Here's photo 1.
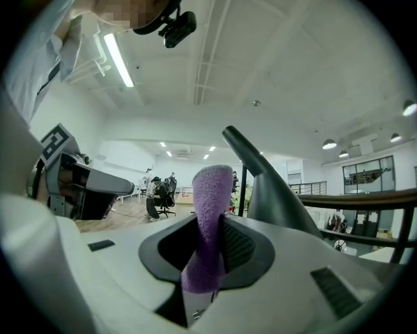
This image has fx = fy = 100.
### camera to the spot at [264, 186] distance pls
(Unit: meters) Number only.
0.16

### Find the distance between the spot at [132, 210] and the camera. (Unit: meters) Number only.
2.68

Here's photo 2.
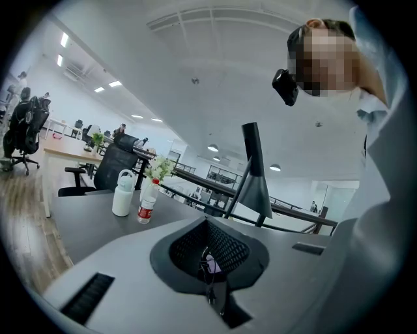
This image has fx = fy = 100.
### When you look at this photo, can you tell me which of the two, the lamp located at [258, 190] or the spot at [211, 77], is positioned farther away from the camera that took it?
spot at [211, 77]

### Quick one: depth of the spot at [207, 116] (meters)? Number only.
3.86

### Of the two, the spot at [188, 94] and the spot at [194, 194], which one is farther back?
spot at [194, 194]

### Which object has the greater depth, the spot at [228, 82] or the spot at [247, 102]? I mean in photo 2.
spot at [247, 102]

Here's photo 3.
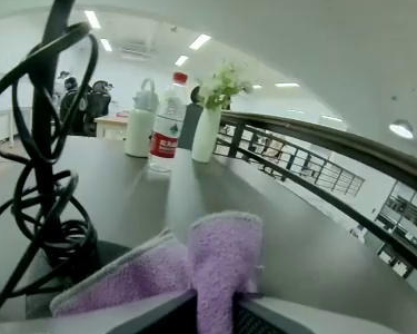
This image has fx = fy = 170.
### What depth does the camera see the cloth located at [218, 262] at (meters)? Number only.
0.08

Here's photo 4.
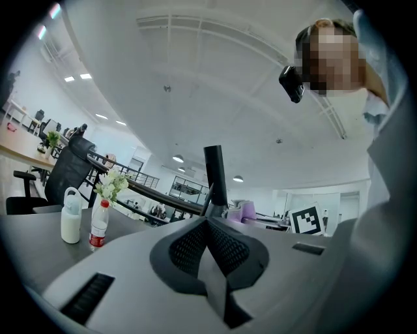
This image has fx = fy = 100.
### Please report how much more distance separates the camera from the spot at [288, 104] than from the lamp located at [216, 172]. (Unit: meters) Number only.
1.50

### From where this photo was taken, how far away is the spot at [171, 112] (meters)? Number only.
3.12

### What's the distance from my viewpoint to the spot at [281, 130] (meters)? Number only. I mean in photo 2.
2.96

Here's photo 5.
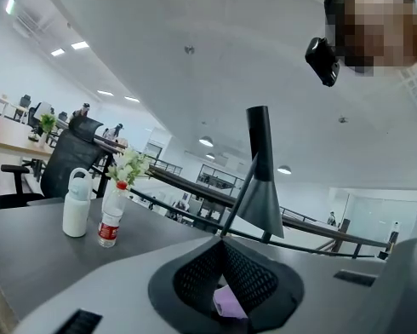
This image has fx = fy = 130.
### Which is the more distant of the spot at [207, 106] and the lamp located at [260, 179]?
spot at [207, 106]

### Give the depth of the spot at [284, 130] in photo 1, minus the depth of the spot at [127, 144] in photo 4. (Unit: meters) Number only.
-1.34

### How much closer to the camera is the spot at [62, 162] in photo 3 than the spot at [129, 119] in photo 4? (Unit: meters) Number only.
1.97

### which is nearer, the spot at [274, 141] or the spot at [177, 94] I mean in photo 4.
spot at [177, 94]

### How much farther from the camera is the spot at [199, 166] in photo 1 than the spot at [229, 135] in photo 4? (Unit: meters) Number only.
2.03

